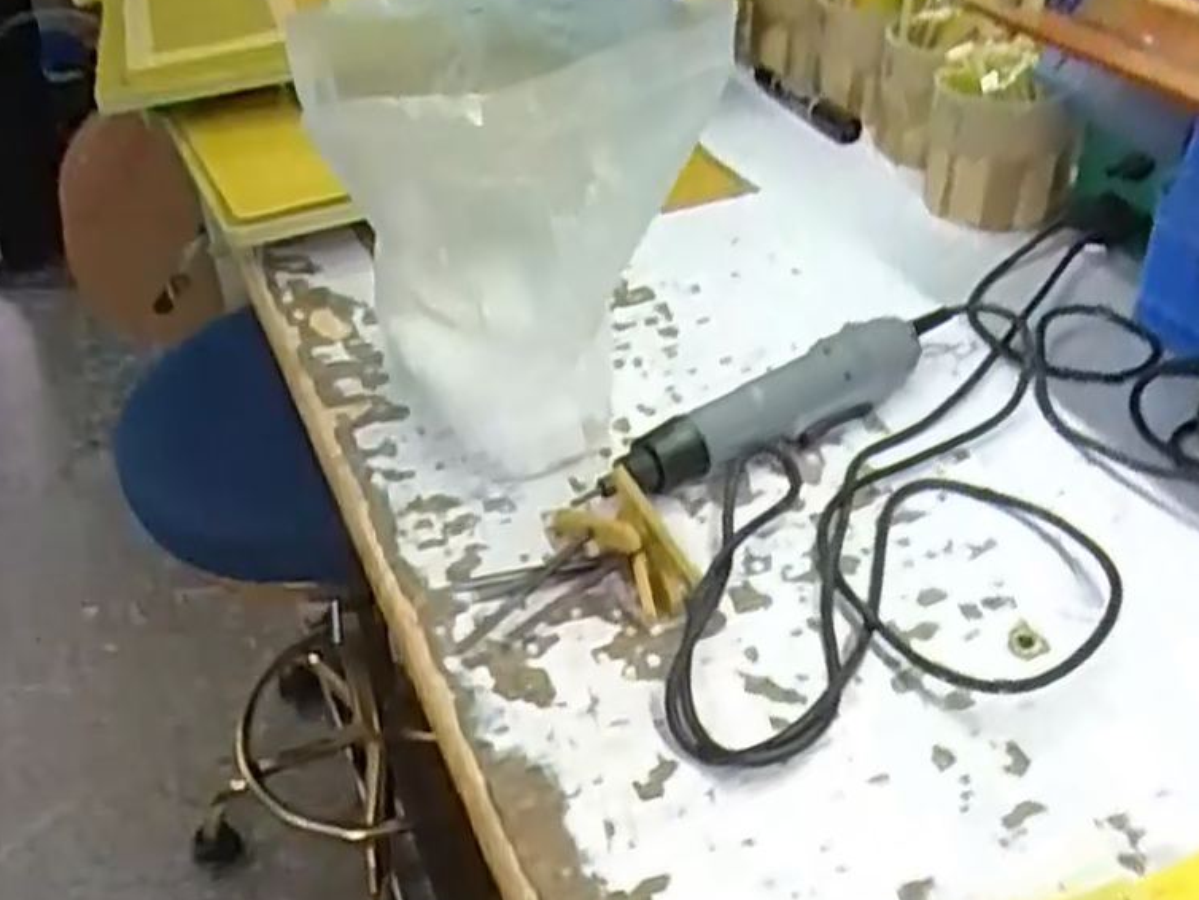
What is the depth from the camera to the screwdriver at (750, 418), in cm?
63.8
